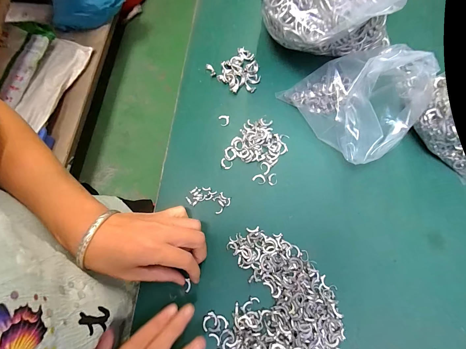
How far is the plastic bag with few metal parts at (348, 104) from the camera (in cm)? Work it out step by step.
Opposite edges: (432, 52), (336, 150)
Actual size ~ 14.1 cm
Size in pixels = sqrt((432 - 336)**2 + (150 - 52)**2) = 137 px
Focal length ~ 260 px
Depth = focal length * actual size / size in pixels = 260 * 14.1 / 137 = 26.8 cm
